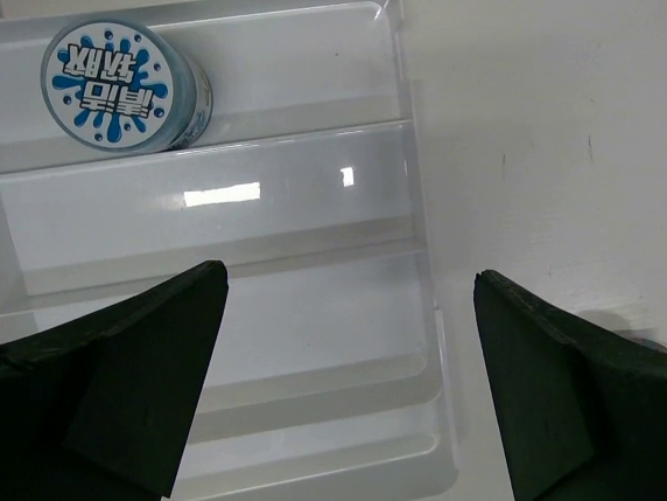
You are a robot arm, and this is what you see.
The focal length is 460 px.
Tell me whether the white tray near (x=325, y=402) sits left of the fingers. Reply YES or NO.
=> YES.
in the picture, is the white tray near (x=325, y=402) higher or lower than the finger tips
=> Lower.
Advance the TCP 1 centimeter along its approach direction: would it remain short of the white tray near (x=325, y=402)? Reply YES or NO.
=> YES.
